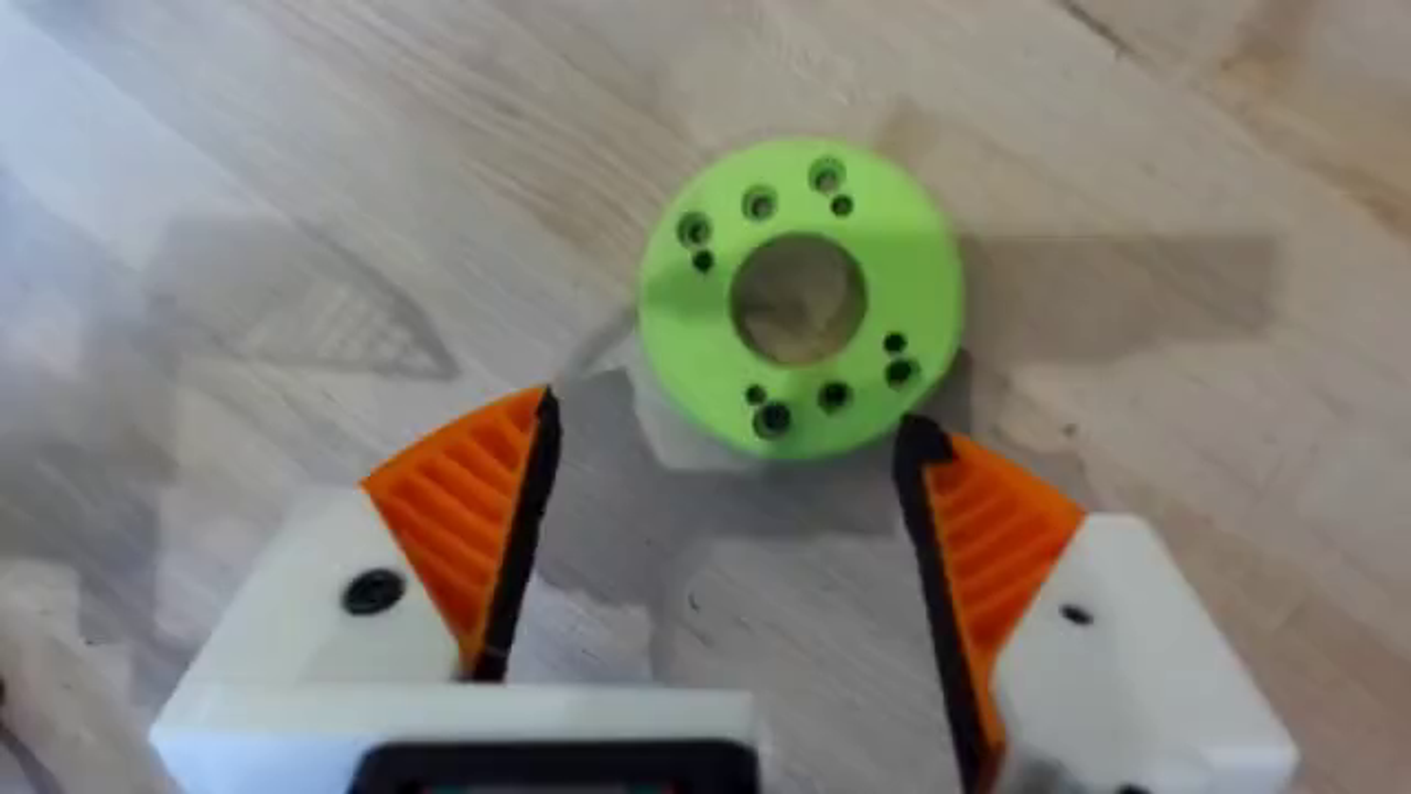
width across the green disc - 86 millimeters
